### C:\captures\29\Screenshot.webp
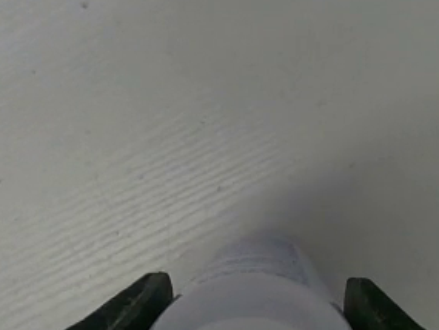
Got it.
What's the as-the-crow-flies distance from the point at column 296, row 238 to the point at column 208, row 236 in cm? It comes to 3.2 centimetres.
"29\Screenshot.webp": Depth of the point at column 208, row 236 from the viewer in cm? Its depth is about 22.0 centimetres.
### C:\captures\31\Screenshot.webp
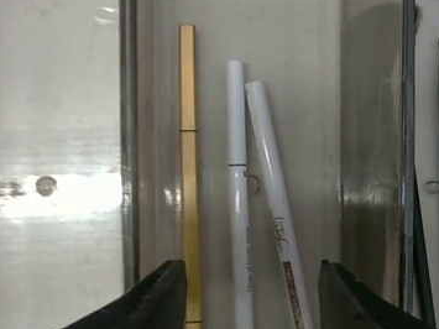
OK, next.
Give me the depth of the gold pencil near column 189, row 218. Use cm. 19.4 centimetres from the camera.
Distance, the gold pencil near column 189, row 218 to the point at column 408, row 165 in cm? 8.7 centimetres
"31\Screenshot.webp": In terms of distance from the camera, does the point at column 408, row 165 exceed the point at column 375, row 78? no
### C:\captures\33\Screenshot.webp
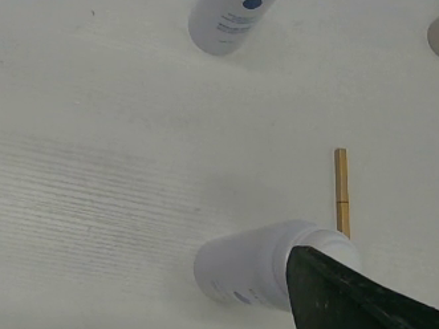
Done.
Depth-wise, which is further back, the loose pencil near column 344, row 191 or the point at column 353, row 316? The loose pencil near column 344, row 191 is farther.
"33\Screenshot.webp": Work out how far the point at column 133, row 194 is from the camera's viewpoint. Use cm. 34.6 centimetres or so.
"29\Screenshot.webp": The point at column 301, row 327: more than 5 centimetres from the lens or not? yes
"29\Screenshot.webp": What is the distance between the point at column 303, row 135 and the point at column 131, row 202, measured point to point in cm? Around 6.7 centimetres, point to point.
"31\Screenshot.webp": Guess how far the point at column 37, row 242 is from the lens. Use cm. It's about 19.1 centimetres away.
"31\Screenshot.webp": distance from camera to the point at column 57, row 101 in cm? It's about 19.3 centimetres away.
